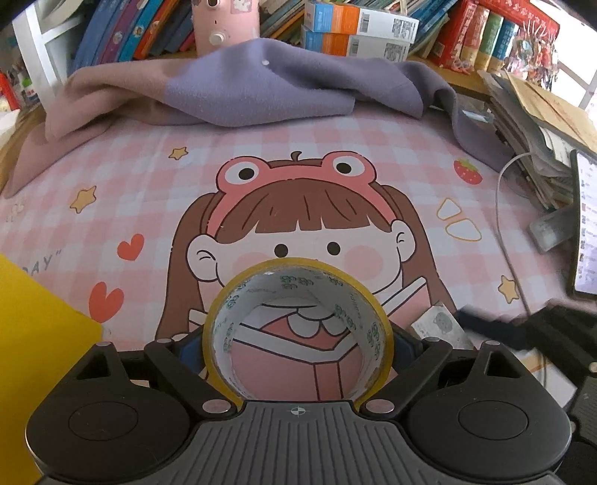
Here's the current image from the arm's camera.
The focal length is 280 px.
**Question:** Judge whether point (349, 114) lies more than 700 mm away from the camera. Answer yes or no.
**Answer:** No

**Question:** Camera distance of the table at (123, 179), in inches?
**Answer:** 8.7 in

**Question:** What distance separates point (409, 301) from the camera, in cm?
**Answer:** 17.6 cm

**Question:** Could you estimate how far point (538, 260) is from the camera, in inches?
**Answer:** 7.9 in

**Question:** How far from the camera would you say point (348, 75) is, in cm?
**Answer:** 24.5 cm

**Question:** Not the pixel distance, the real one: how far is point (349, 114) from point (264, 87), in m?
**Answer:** 0.104 m

